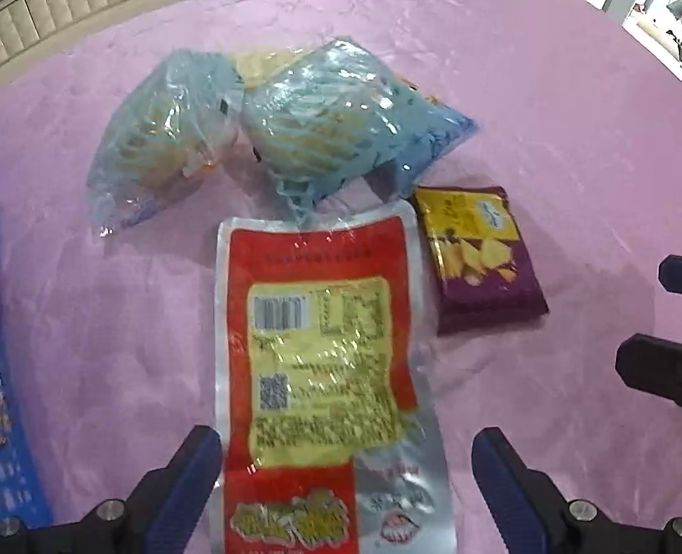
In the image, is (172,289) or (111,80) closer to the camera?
(172,289)

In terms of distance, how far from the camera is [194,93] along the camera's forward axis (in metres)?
0.15

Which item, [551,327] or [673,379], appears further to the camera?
[551,327]

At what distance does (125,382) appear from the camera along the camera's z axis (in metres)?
0.12

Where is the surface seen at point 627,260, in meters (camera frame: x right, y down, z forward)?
(0.163, -0.015, 0.180)

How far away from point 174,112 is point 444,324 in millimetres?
143

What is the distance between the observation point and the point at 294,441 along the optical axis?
0.12 metres

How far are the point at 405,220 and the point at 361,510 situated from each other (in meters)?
0.11

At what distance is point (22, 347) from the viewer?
0.12 m

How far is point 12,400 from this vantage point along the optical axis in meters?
0.11

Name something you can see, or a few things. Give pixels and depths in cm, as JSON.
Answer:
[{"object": "purple chips packet", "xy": [479, 260], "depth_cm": 15.3}]

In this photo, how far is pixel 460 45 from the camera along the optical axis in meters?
0.26

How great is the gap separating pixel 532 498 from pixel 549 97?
28.6cm

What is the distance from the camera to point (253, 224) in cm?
15.3

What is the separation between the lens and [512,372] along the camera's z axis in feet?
0.44

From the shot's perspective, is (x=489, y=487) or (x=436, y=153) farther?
(x=436, y=153)

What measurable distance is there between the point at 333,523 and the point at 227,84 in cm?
18.7

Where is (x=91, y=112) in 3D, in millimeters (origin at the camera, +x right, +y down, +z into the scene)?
(-157, -110, 196)
